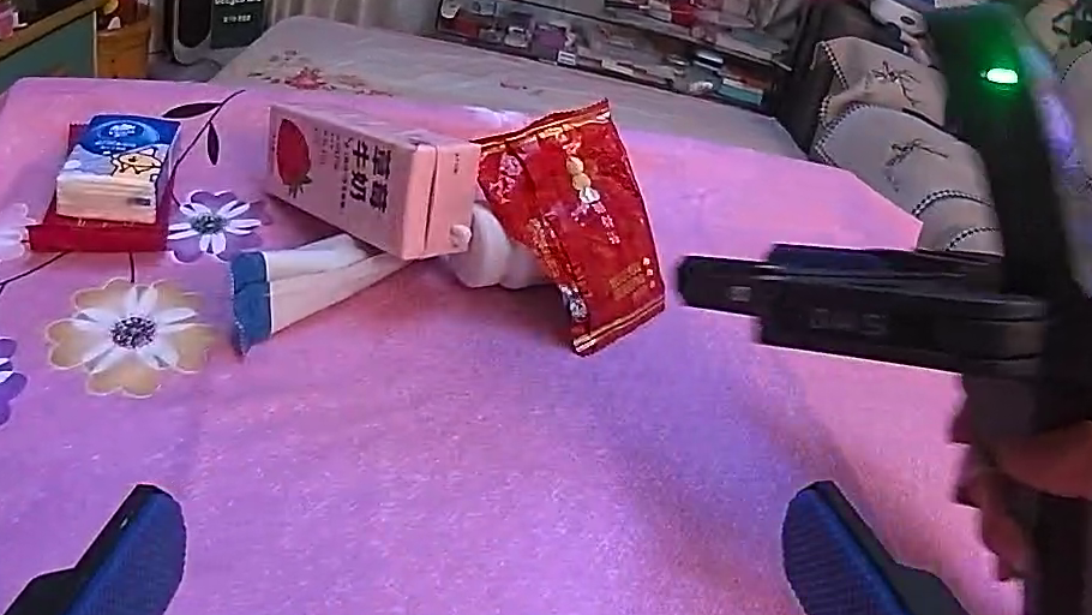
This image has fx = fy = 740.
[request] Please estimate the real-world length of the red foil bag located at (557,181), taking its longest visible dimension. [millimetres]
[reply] Around 109 millimetres, longest side.
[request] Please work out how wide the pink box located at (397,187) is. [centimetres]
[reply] 5.3 centimetres wide.
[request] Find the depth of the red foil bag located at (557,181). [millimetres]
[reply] Around 340 millimetres.
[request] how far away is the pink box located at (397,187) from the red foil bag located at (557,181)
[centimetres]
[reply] The distance is about 7.9 centimetres.
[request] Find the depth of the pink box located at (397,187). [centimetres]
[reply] 30.6 centimetres from the camera.
